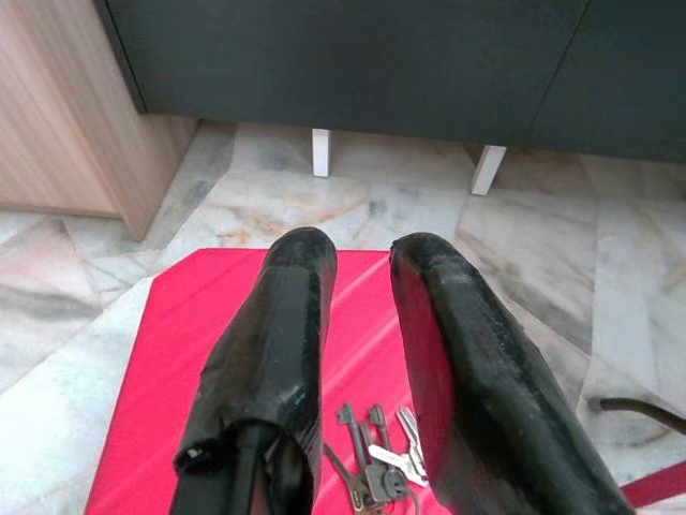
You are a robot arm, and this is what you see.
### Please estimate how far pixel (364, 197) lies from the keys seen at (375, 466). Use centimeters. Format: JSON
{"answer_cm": 85.9}

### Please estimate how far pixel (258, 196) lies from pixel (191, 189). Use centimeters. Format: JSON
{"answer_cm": 17.4}

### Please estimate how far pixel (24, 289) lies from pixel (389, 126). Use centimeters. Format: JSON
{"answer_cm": 82.9}

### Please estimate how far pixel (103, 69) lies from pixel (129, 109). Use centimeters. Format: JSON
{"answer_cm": 10.4}

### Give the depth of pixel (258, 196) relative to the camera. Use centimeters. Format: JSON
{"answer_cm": 109.6}

